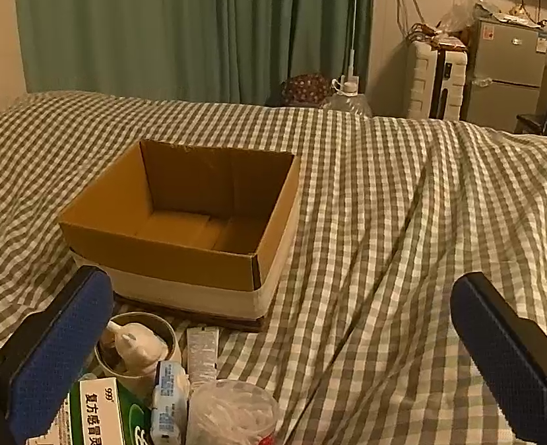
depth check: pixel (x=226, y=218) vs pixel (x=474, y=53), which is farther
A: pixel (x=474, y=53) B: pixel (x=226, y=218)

A

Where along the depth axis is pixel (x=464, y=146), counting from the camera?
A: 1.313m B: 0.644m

B

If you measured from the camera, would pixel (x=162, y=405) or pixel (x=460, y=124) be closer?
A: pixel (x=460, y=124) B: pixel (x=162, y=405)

B

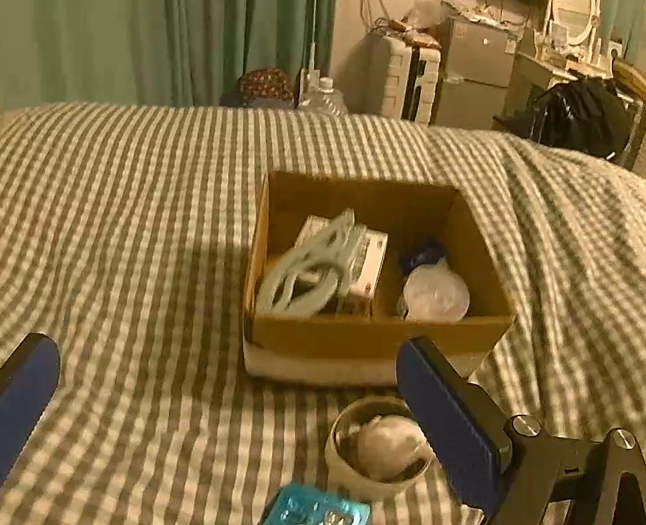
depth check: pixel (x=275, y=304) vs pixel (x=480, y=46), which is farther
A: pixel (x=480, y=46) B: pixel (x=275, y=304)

A

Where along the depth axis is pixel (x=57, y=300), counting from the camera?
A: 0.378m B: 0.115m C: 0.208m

A

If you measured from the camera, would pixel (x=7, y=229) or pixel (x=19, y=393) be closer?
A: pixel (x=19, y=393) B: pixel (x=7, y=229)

A

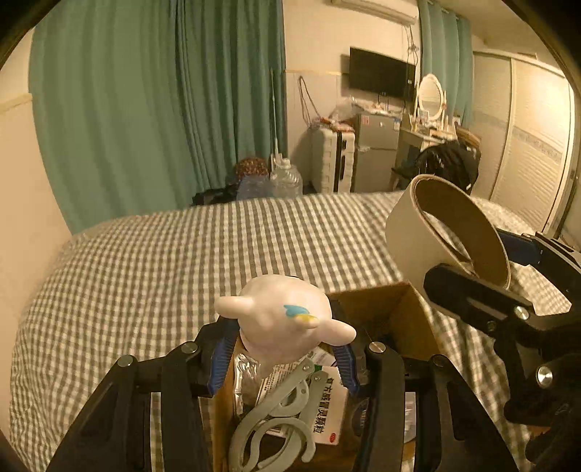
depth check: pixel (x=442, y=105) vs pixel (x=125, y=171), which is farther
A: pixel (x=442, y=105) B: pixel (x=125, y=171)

A

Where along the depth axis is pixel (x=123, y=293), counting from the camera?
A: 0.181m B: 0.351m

B

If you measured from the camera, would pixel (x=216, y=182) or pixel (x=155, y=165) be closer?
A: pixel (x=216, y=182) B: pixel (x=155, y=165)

B

